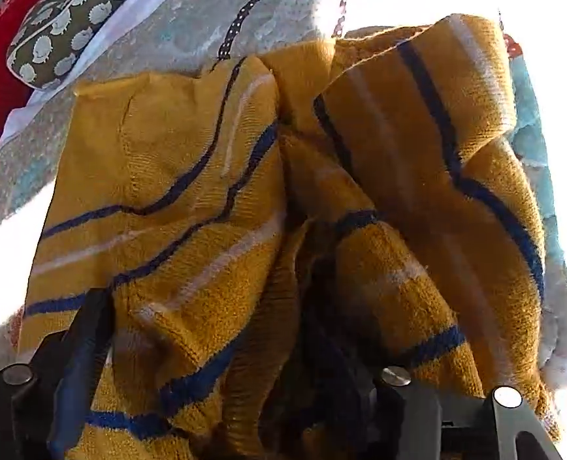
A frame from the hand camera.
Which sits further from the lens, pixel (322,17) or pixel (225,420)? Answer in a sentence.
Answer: Pixel (322,17) lies farther out.
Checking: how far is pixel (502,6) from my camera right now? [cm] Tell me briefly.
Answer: About 13.4 cm from the camera.
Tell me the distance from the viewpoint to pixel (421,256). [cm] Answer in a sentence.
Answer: The camera is 10.5 cm from pixel (421,256).
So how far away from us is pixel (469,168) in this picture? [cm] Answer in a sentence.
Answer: Its depth is about 9.5 cm.
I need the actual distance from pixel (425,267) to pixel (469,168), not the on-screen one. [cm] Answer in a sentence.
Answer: My estimate is 2.8 cm.
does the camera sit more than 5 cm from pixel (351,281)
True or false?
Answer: true
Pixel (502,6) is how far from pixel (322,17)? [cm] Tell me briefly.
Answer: Looks like 10.6 cm.
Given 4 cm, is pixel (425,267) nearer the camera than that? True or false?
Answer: false
